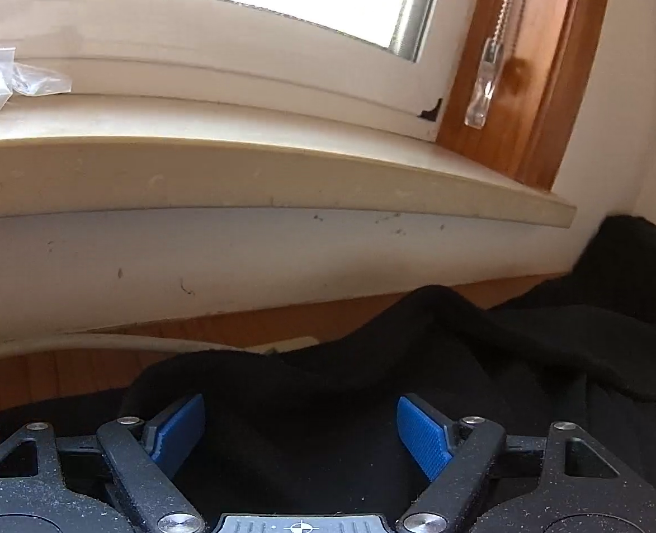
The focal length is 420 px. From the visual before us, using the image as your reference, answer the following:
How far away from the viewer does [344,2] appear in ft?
1.024

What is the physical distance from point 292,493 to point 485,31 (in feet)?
1.416

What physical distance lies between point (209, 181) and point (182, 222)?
0.048 m

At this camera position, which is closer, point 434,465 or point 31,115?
point 434,465

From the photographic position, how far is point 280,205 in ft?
0.620

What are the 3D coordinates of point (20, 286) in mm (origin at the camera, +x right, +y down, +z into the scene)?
(-141, 7, 157)

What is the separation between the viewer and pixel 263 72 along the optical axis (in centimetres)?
28.5

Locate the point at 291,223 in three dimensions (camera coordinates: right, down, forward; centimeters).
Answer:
(-2.1, -2.5, 24.5)

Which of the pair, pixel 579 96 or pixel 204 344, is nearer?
pixel 204 344

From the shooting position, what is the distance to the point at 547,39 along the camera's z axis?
0.320 meters

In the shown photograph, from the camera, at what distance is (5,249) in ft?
0.475

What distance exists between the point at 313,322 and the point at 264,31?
0.212 m

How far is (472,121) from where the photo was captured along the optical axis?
381 mm

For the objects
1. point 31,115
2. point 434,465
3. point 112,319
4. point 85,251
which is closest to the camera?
point 434,465

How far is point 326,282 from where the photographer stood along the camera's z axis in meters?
0.291

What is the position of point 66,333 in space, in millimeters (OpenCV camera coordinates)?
(-132, 32, 182)

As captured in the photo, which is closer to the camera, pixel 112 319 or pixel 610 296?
pixel 112 319

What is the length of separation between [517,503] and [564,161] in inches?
18.50

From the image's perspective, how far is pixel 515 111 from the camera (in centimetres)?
36.1

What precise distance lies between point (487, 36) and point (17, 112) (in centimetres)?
40.5

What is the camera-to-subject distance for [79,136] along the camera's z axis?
0.398 ft

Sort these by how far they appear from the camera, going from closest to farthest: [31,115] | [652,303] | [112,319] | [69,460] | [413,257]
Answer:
[69,460]
[31,115]
[112,319]
[413,257]
[652,303]

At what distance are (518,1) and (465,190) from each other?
9.77 inches
